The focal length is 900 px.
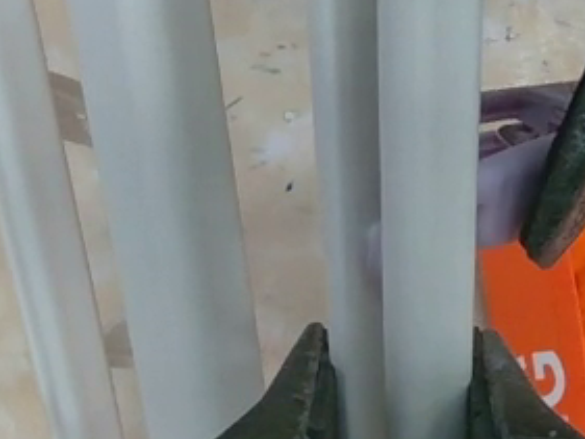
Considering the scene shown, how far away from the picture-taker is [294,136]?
327 millimetres

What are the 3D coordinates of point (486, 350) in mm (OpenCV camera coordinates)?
(28, 19, 125)

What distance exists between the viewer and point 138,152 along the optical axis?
0.141 meters

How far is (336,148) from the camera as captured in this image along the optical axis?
11.1 cm

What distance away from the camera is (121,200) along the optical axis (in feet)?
0.481

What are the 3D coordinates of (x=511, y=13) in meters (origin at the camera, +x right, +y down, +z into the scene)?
(0.077, -0.072, 0.308)

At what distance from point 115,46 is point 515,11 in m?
0.209

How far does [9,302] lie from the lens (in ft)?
1.157

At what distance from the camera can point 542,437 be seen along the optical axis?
0.094 m

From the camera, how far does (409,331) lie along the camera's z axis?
0.106 meters

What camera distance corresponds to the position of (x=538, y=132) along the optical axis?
0.404 ft

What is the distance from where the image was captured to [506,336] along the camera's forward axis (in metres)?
0.290

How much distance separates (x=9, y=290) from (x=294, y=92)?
131 millimetres

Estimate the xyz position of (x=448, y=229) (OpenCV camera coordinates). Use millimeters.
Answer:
(18, 1, 100)
